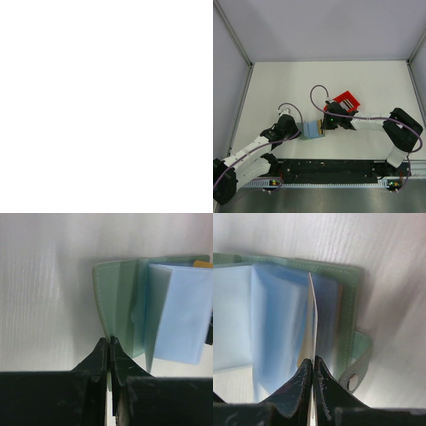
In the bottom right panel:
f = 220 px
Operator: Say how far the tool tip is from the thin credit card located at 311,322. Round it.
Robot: The thin credit card located at 311,322 is located 0.03 m from the end effector's fingertips.
